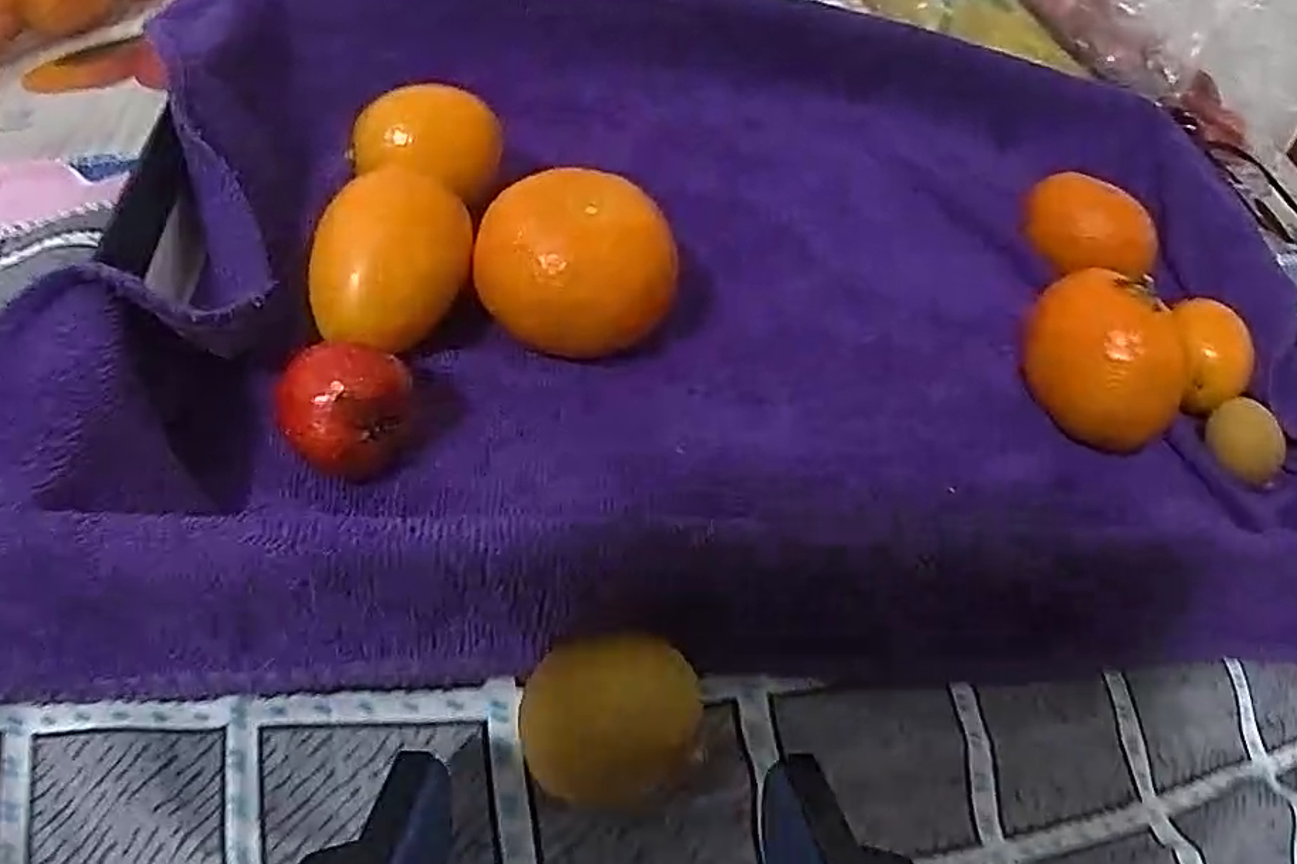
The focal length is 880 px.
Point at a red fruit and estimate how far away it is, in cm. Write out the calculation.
Pixel: (344, 407)
Edge pixels: (331, 475), (353, 347)
Span in the image = √((353 - 331)² + (475 - 347)²) = 130 px
Real span ≈ 2.2 cm
Depth = focal length × real span / span in the image = 880 × 2.2 / 130 = 14.9 cm
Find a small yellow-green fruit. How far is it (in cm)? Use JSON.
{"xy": [1246, 439], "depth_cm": 18.3}
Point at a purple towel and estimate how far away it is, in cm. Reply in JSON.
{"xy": [762, 477], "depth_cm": 16.8}
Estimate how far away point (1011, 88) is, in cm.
25.2
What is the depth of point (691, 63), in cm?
23.9
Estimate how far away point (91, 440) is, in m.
0.115
